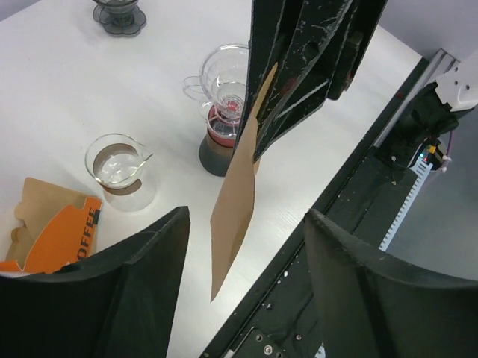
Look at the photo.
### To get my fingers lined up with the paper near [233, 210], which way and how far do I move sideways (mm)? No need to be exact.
6 millimetres to the left

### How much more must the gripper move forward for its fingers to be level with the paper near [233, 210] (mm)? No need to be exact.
11 millimetres

